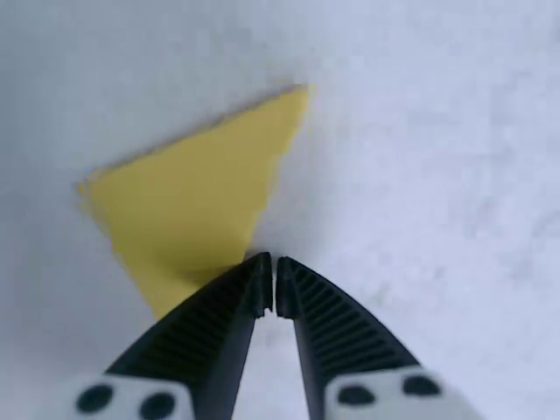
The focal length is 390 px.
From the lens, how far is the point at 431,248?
11.7cm

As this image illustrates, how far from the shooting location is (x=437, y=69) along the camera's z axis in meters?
0.098

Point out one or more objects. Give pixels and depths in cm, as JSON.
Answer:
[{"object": "yellow triangle", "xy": [189, 193], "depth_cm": 11.6}]

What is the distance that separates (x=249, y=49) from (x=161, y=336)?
0.072 m

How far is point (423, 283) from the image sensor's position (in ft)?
0.399

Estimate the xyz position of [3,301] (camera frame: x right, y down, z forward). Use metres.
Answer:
(-0.095, 0.030, 0.131)

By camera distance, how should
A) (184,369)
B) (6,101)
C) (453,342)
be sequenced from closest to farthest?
(184,369) < (6,101) < (453,342)

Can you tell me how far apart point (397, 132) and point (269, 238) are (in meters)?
0.048

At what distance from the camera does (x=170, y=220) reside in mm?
119

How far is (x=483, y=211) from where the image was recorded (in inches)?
4.42

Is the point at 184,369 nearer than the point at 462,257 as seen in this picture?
Yes

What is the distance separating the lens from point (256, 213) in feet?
0.384

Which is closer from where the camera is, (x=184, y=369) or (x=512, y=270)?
(x=184, y=369)

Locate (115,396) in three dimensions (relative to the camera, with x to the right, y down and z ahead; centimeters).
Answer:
(-3.2, 3.4, 7.3)

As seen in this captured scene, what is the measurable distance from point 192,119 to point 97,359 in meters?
0.093

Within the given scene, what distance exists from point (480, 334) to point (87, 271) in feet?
0.419

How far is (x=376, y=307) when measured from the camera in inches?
4.95

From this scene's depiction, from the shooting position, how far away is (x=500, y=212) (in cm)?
11.2
